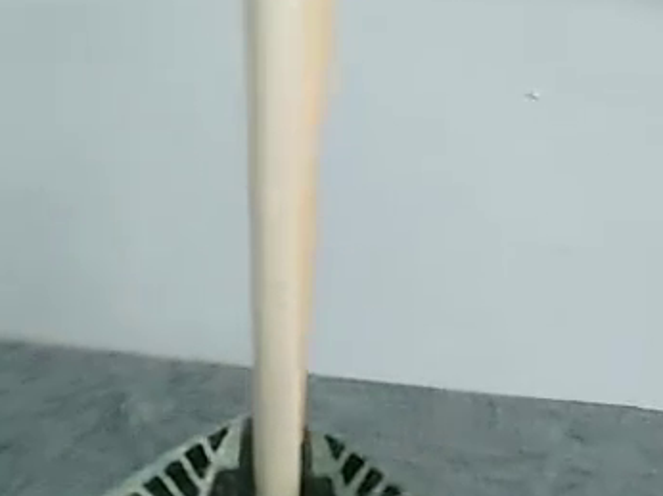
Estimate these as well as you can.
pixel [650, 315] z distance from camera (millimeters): 505
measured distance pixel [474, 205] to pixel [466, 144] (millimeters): 37
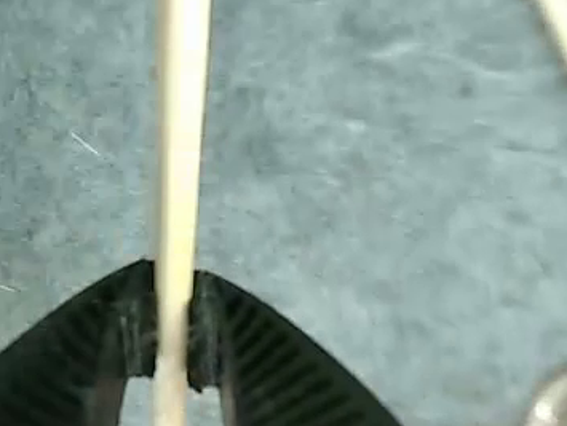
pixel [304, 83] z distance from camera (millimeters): 196
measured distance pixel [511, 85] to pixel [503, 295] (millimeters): 70
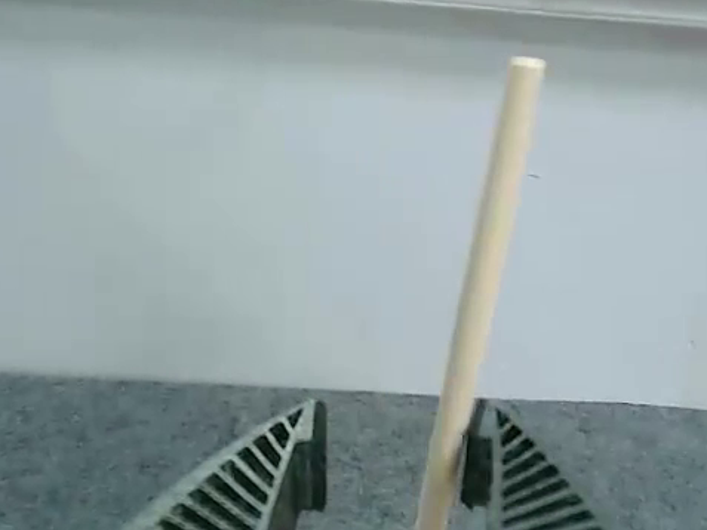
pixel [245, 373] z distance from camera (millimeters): 484
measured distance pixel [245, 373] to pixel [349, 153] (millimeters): 178
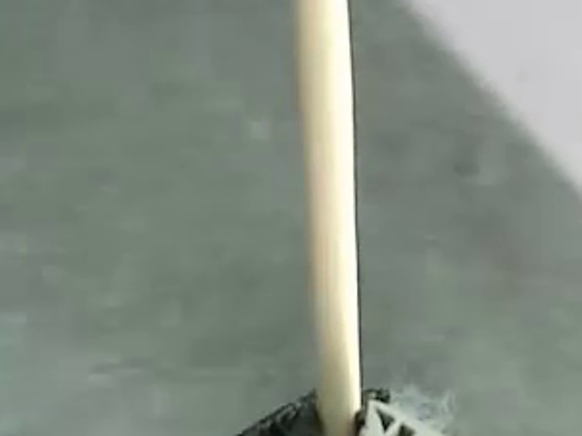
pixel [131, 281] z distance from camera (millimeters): 315
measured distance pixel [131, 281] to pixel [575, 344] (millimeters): 283
